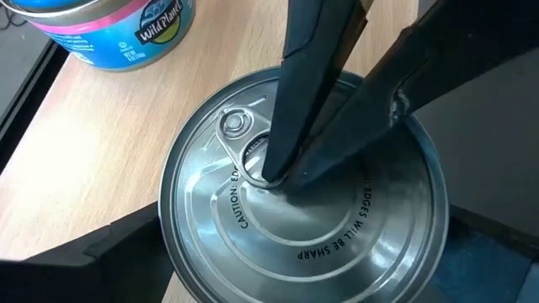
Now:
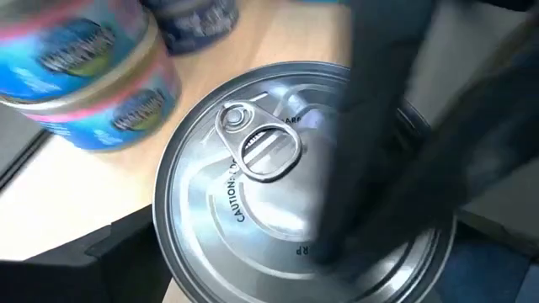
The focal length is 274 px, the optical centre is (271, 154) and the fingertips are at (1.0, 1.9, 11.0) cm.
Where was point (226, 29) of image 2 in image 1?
out of view
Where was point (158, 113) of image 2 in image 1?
[177, 23]
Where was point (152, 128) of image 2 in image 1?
[172, 41]
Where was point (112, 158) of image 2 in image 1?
[134, 78]
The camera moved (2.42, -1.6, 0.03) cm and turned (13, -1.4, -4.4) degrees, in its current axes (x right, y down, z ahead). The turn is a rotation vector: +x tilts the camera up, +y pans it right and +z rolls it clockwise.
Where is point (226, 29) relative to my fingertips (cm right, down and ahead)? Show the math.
In image 1: out of view, so can't triangulate
Depth ≈ 20.0 cm
Right of the camera = (x − centre x) × depth / focal length = (226 − 271) × 20.0 / 274 = -3.3 cm
Down from the camera = (y − centre y) × depth / focal length = (29 − 154) × 20.0 / 274 = -9.1 cm
Offset = (right, down, depth) − fingertips = (-3.3, -9.1, 20.0) − (1.0, 1.9, 11.0) = (-4.3, -11.0, 9.0) cm
Between the fingers? no
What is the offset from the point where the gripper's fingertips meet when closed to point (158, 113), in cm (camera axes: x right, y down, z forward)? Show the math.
In image 1: (177, 23)
Lens distortion: small
With the camera's turn undone = (177, 23) rotated by (-13, 1.4, 4.4) degrees = (199, 88)
Parallax in x = 199 − 158 = 41 px
Pixels from centre = 199 − 271 = -72 px
Depth = (focal length × move right − pixels from centre × move ahead) / parallax = (274 × 2.42 − (-72) × 0.03) / 41 = (663.08 − (-2.16)) / 41 = 665.24 / 41 = 16.2 cm
Right of the camera = (x − centre x) × depth / focal length = (158 − 271) × 16.2 / 274 = -6.7 cm
Down from the camera = (y − centre y) × depth / focal length = (113 − 154) × 16.2 / 274 = -2.4 cm
Offset = (right, down, depth) − fingertips = (-6.7, -2.4, 16.2) − (1.0, 1.9, 11.0) = (-7.7, -4.3, 5.2) cm
Between the fingers? no
